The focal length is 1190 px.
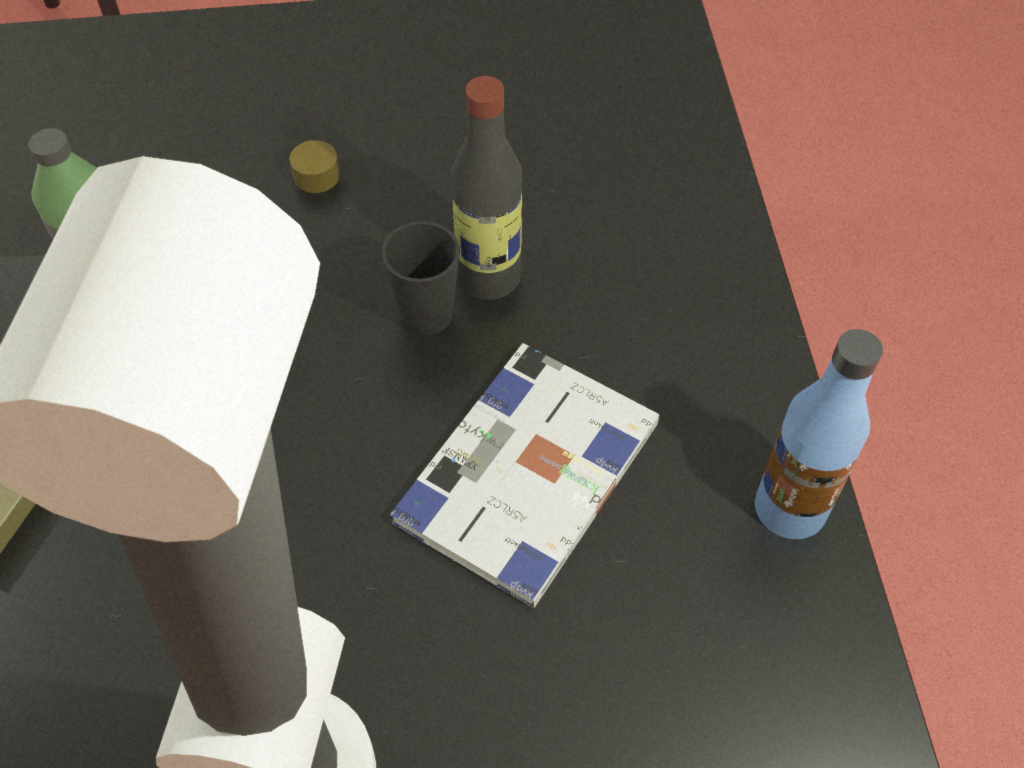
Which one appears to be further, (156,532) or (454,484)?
(454,484)

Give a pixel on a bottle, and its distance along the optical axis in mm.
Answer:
(487, 197), 988 mm

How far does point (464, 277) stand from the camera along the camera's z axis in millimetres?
1092

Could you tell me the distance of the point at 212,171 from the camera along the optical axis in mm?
389

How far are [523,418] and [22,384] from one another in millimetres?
690

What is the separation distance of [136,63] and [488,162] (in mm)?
519

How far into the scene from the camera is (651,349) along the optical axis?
42.29 inches

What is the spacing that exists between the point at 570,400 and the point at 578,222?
0.216 metres

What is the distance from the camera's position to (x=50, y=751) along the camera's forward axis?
2.873 ft

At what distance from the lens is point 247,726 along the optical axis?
0.650 metres

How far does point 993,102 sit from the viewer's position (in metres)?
2.145

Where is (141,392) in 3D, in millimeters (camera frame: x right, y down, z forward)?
(-107, 2, 345)

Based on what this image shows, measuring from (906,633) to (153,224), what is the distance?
1431mm

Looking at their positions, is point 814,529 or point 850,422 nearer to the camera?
point 850,422

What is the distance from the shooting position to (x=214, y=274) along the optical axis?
1.222 ft

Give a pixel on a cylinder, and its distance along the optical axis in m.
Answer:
(314,166), 1.160 m

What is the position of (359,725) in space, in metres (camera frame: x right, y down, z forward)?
(-0.109, 0.245, 0.853)

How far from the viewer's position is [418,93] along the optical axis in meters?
1.253
